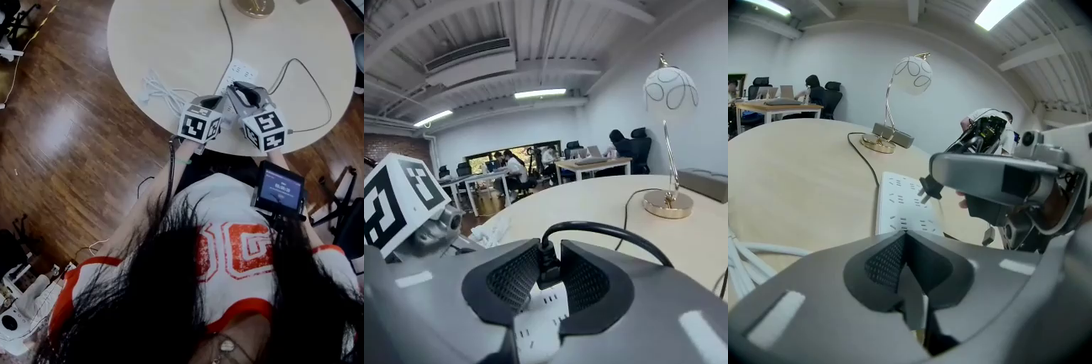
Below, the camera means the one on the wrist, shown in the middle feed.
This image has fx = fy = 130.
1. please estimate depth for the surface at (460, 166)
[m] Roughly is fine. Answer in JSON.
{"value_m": 3.39}
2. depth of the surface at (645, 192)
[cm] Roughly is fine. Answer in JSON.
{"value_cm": 40}
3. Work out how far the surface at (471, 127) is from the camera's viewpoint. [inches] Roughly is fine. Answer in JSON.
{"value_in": 133}
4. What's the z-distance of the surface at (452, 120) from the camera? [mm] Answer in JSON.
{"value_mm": 3049}
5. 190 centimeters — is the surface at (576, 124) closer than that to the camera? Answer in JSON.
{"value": false}
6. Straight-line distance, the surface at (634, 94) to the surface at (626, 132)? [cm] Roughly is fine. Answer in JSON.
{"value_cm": 67}
